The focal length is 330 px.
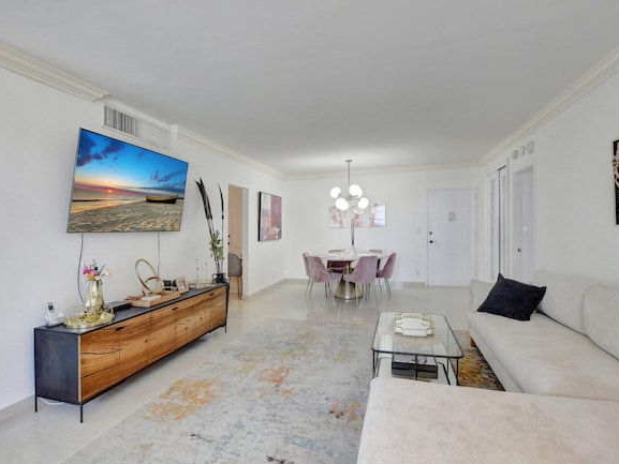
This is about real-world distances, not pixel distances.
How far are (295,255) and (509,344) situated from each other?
5558 mm

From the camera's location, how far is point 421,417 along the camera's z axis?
4.44ft

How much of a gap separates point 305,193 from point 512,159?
4.04 m

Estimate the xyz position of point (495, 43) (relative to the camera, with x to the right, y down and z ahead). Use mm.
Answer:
(1243, -1269, 2249)

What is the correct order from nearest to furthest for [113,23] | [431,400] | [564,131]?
[431,400], [113,23], [564,131]

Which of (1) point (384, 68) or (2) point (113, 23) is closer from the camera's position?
(2) point (113, 23)

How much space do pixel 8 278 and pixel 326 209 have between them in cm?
581

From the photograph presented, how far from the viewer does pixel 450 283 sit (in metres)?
6.73

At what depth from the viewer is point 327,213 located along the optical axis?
290 inches

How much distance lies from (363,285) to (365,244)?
51.2 inches

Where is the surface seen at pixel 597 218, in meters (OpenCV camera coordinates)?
(2.37, -0.11, 2.79)

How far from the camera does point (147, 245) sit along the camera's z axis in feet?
11.3

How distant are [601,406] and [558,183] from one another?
2623 mm

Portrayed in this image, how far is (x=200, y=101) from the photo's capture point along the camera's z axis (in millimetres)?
3093

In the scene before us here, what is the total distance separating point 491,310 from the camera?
119 inches

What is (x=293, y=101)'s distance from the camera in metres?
3.15

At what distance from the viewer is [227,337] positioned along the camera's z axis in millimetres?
3775

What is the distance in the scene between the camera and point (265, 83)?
275 cm

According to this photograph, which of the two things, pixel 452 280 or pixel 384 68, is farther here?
pixel 452 280

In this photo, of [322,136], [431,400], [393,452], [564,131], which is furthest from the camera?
[322,136]

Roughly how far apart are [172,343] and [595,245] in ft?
12.4

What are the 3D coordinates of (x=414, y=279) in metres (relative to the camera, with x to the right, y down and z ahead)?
(2.16, 0.98, 6.86)

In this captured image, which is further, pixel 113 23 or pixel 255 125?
pixel 255 125
